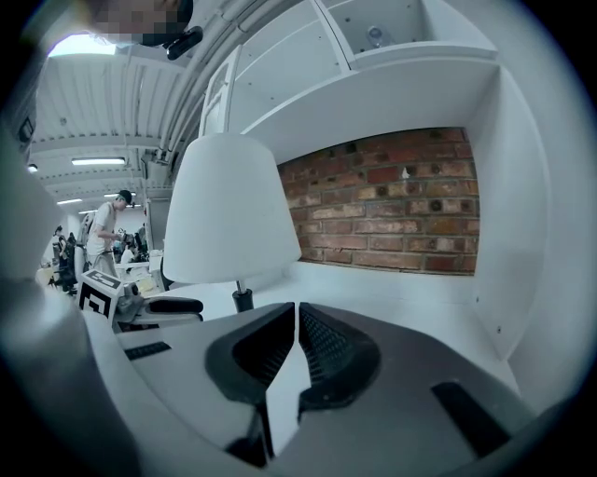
<question>How far apart, point to point, are the spot at [204, 254] and the spot at [310, 205], in centimeters? Round it. Answer in JSON.</question>
<answer>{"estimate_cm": 50}</answer>
<question>Which is the closer of the two, the spot at [430, 211] or the spot at [259, 161]? Answer in JSON.</question>
<answer>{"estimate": "spot at [259, 161]"}</answer>
<question>Am I right that the spot at [217, 206] is closer to the camera than the spot at [310, 205], or not? Answer in JSON.</question>
<answer>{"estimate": true}</answer>
<question>Is the spot at [204, 254] less than 6.1 centimetres away from where the picture was taken? Answer in JSON.</question>
<answer>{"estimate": false}</answer>
<question>Depth reading at the spot at [265, 266], in centimeters? Round it. Answer in JSON.</question>
<answer>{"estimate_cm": 14}</answer>
<question>What's the distance from my viewpoint to the spot at [368, 204], in centimeters? Round it. Answer in JSON.</question>
<answer>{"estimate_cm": 45}</answer>
<question>distance from the spot at [368, 204] to the spot at [217, 206], in centimeters? Round it. Answer in JSON.</question>
<answer>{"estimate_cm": 46}</answer>
